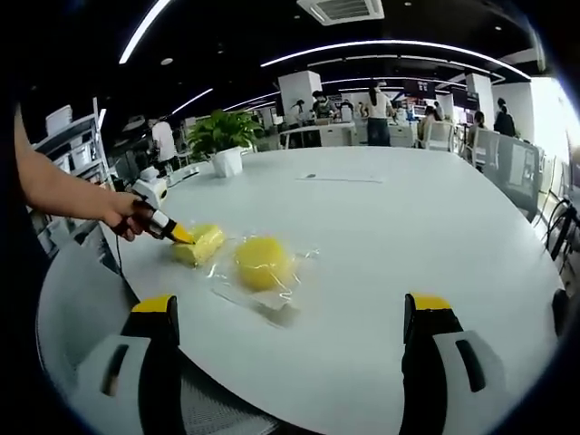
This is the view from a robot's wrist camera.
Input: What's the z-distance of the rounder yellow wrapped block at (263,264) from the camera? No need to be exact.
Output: approx. 24 cm
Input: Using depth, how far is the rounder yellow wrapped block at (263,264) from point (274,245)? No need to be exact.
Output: approx. 4 cm
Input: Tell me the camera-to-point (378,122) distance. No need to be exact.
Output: approx. 225 cm
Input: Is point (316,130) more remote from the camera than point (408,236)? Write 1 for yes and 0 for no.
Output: 1
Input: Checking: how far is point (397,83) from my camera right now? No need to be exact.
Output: approx. 407 cm
